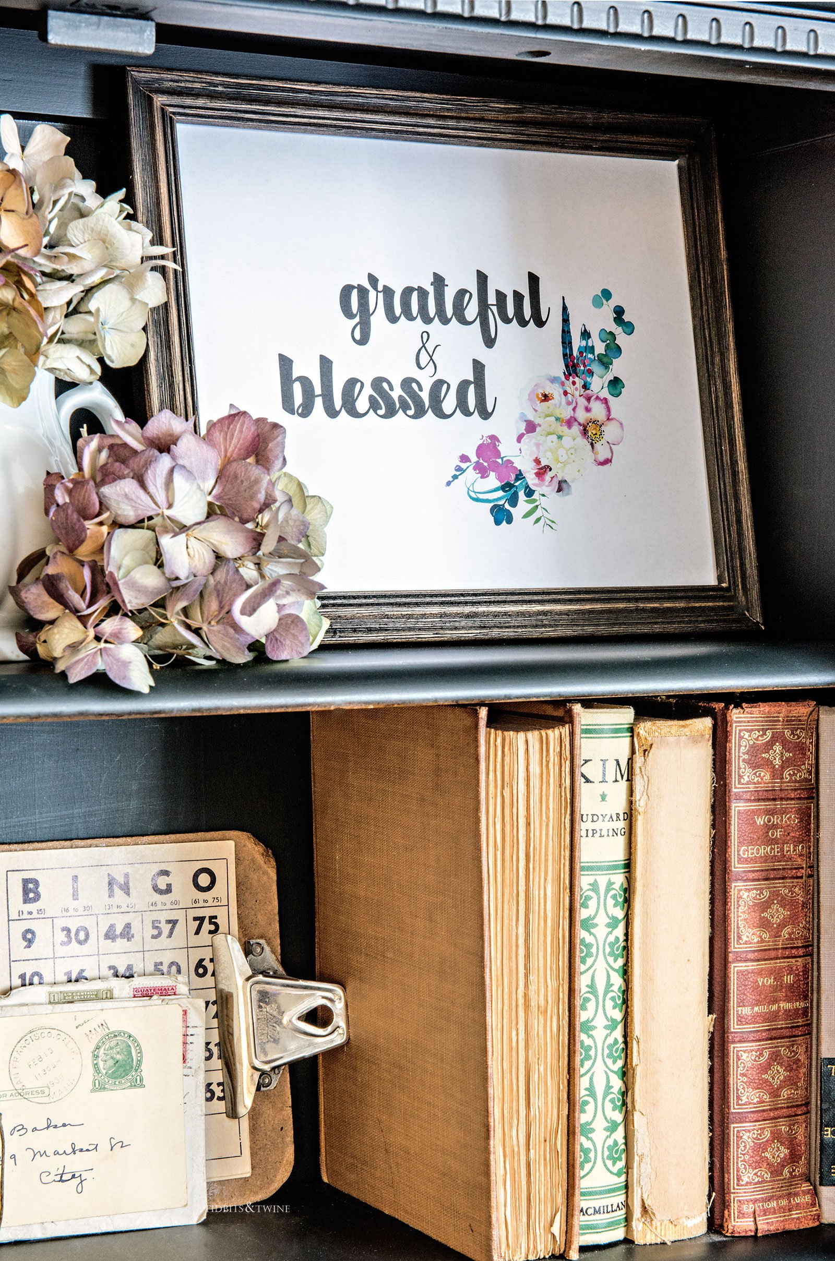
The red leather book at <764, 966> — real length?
approx. 0.215 metres
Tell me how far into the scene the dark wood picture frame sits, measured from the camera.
approx. 0.800 metres
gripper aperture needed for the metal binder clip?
approx. 0.075 metres
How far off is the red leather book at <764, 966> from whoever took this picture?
approx. 0.761 metres
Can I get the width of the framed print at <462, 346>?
approx. 0.345 metres
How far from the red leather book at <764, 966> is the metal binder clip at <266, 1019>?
approx. 0.211 metres
